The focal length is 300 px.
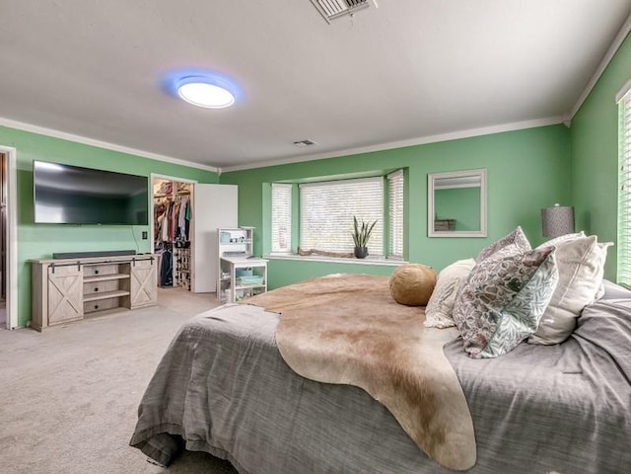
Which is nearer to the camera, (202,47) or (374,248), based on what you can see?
(202,47)

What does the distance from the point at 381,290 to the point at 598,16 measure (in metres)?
2.07

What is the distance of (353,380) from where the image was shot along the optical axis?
106 centimetres

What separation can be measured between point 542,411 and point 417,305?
3.12 feet

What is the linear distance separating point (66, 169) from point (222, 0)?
334 centimetres

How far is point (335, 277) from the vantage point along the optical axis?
9.08 ft

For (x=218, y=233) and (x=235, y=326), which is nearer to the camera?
(x=235, y=326)

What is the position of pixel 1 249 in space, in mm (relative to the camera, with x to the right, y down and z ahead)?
(-4836, 190, 4688)

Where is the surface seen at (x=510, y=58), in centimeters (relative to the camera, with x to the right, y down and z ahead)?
(139, -127, 217)

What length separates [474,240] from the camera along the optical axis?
12.2 ft

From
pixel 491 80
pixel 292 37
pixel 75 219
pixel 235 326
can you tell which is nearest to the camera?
pixel 235 326

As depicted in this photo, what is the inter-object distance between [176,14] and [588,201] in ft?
11.2

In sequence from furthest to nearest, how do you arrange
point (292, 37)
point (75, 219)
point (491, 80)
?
point (75, 219) > point (491, 80) > point (292, 37)

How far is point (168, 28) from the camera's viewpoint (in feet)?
6.06

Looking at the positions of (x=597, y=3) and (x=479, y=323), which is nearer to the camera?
(x=479, y=323)

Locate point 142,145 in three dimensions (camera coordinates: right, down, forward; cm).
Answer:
(-247, -130, 434)

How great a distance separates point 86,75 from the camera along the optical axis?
7.80 ft

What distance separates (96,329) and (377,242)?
3.82 meters

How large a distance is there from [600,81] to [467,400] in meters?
2.72

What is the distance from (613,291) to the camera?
128 cm

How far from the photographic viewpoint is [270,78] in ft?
8.04

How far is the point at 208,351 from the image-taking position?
1.41 m

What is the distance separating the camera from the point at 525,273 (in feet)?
3.54
